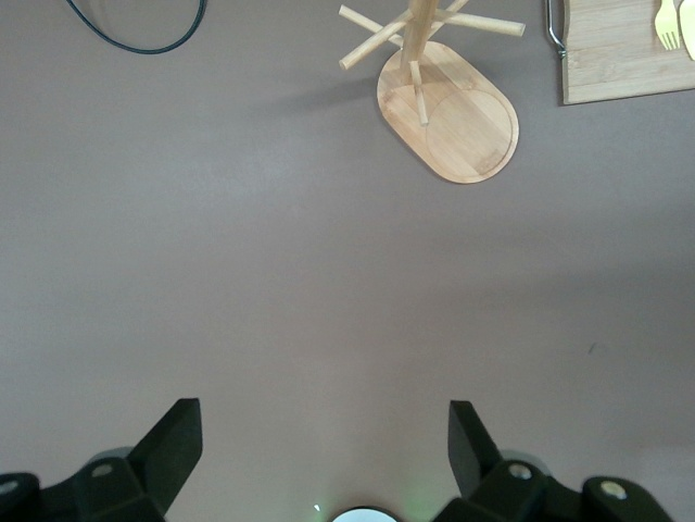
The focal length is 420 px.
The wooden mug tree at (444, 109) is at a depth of 58.6cm.
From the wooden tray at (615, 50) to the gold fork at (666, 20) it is 6.5cm.
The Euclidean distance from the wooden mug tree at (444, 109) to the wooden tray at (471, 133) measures 5.1cm.
